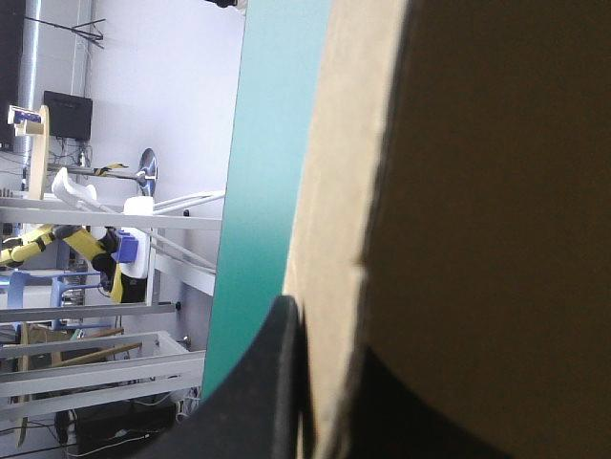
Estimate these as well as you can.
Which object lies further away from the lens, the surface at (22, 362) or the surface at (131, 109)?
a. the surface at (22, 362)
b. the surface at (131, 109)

b. the surface at (131, 109)

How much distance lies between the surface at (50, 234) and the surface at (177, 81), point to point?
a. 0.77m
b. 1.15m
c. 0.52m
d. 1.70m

b. 1.15m

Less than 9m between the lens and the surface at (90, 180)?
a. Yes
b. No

a. Yes

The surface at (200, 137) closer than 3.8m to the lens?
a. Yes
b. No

a. Yes

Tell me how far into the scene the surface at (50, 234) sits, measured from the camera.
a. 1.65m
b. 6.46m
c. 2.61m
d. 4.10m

c. 2.61m

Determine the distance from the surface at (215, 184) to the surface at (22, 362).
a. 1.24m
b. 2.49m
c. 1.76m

a. 1.24m

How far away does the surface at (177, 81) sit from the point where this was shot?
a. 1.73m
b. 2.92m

b. 2.92m

